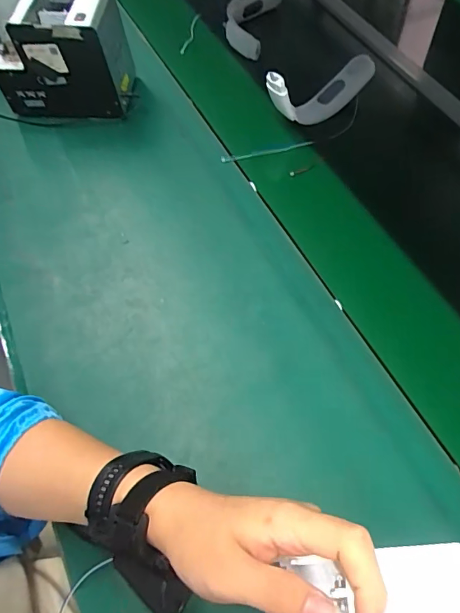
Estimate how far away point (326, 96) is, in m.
0.701
